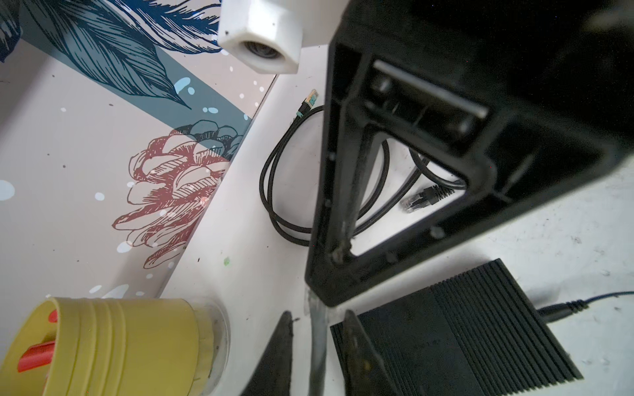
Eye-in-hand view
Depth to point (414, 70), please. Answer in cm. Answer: 4.9
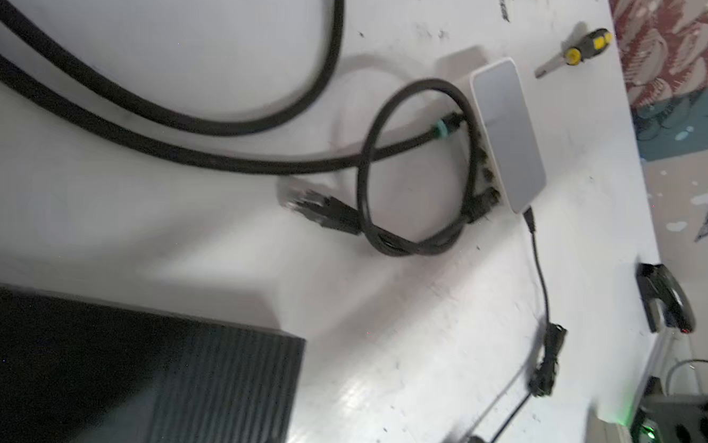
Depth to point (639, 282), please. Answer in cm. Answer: 47.4
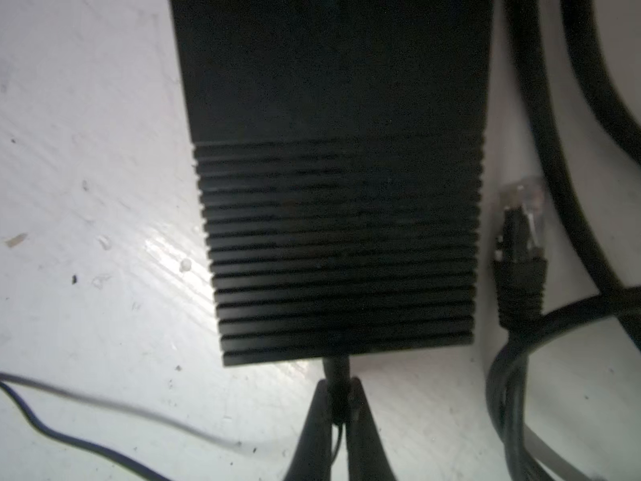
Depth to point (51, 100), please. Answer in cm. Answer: 8.7
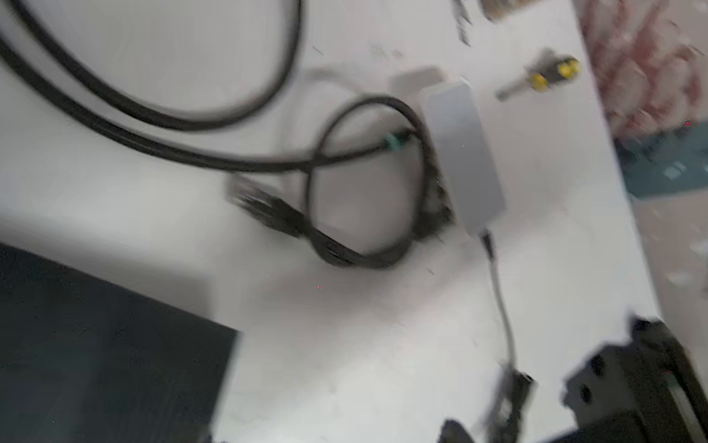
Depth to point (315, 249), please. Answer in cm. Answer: 24.7
